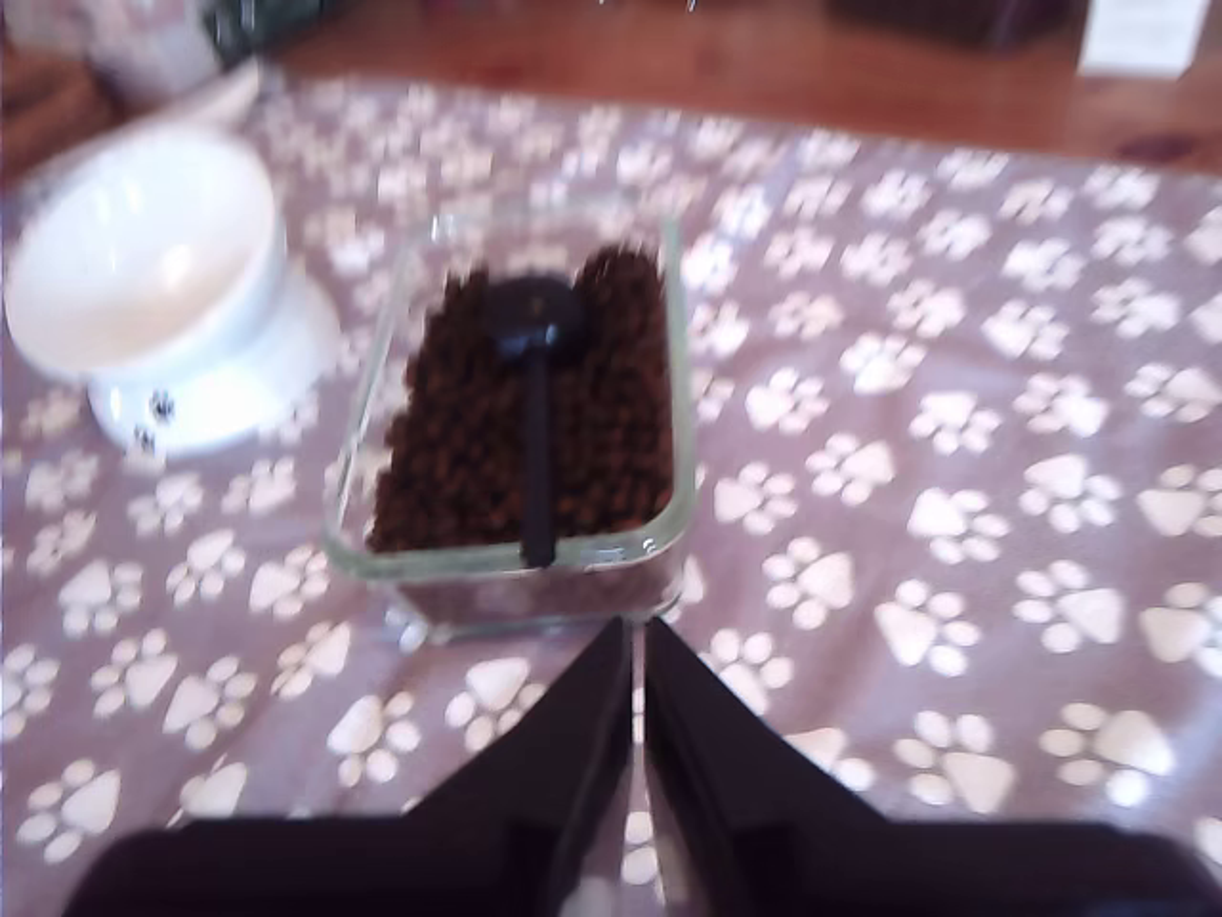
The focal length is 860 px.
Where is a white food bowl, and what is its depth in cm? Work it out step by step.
Pixel: (155, 295)
Opposite edges: (93, 159), (228, 439)
Span in the image = sqrt((228 - 93)**2 + (439 - 159)**2) = 311 px
True span ~ 14.9 cm
Depth = focal length * true span / span in the image = 860 * 14.9 / 311 = 41.2 cm
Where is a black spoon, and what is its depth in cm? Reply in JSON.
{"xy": [531, 314], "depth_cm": 32.6}
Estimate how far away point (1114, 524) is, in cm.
29.6
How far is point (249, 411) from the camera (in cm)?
39.5
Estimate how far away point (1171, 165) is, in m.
0.42
